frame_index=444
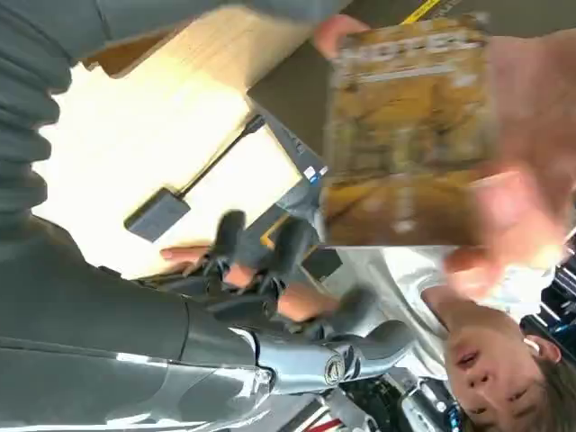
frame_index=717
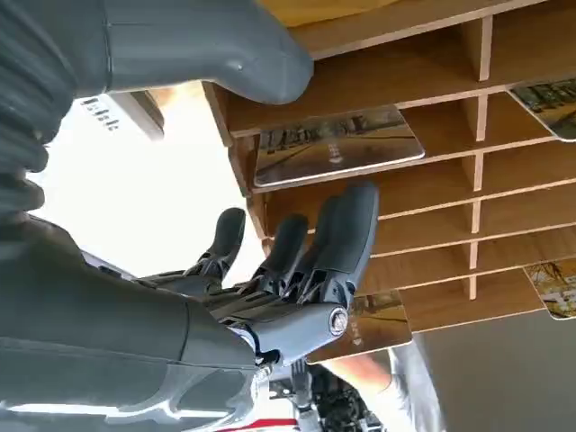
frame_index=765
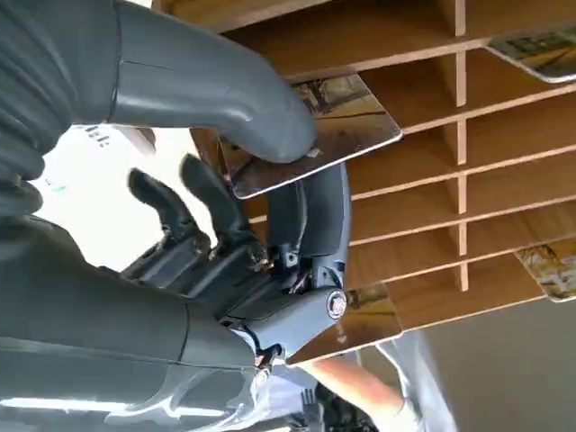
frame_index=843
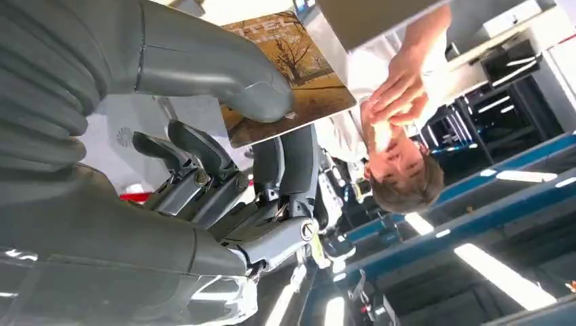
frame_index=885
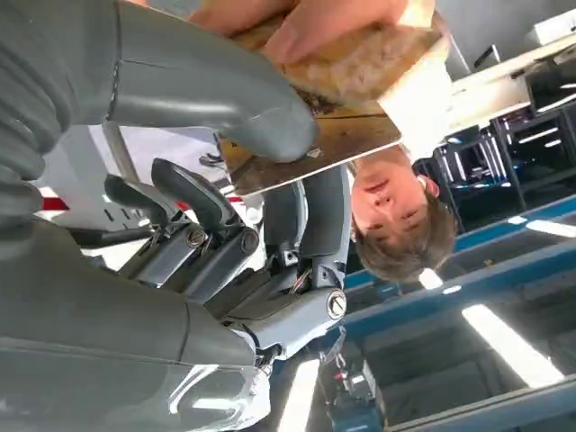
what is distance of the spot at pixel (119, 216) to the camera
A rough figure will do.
Roughly 1353 mm.
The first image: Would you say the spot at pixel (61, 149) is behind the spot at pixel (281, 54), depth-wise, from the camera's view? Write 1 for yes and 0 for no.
0
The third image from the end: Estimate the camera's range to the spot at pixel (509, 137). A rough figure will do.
Roughly 165 mm.
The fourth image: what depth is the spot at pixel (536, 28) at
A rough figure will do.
Roughly 2291 mm.
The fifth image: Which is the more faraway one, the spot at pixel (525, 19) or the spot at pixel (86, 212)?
The spot at pixel (525, 19).
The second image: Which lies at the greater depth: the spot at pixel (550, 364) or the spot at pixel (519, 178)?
The spot at pixel (550, 364).
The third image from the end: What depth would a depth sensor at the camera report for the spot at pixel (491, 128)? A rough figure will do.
Roughly 169 mm.
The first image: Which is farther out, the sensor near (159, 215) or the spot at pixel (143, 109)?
The sensor near (159, 215).
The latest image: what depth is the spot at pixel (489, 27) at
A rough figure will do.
Roughly 2406 mm.
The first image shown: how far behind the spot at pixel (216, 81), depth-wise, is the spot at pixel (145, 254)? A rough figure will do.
Roughly 124 mm.
